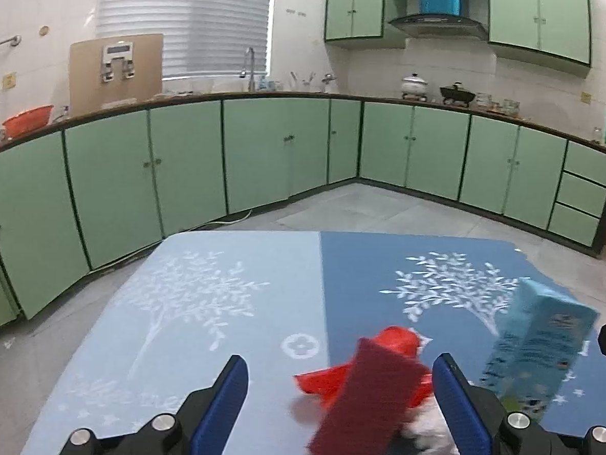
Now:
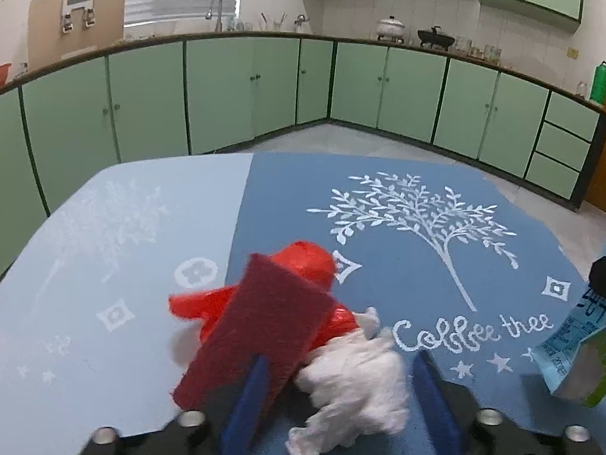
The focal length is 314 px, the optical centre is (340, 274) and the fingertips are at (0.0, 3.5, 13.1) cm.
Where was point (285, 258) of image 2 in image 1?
[385, 340]
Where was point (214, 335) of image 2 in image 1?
[338, 402]
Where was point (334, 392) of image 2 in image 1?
[432, 440]
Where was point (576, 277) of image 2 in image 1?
[594, 336]
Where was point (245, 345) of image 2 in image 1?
[364, 408]
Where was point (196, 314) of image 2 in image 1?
[320, 387]
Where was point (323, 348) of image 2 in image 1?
[420, 408]
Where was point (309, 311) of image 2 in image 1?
[410, 380]
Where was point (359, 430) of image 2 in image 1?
out of view
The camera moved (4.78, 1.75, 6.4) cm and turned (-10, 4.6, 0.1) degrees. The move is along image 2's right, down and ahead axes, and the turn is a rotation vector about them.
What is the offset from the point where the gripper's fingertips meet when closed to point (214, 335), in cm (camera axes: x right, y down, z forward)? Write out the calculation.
In image 1: (338, 402)
Lens distortion: too large to triangulate
Estimated depth ~ 12.3 cm
Right of the camera ~ -5.3 cm
Down from the camera ~ 2.6 cm
Offset = (right, down, depth) - fingertips = (-5.3, 2.6, 12.3) - (0.0, 3.5, 13.1) = (-5.3, -0.9, -0.8) cm
Between the fingers? no
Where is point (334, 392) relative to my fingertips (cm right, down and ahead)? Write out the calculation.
In image 1: (432, 440)
Lens distortion: too large to triangulate
Estimated depth ~ 11.2 cm
Right of the camera ~ -0.2 cm
Down from the camera ~ 4.4 cm
Offset = (right, down, depth) - fingertips = (-0.2, 4.4, 11.2) - (0.0, 3.5, 13.1) = (-0.2, 0.9, -1.9) cm
Between the fingers? yes
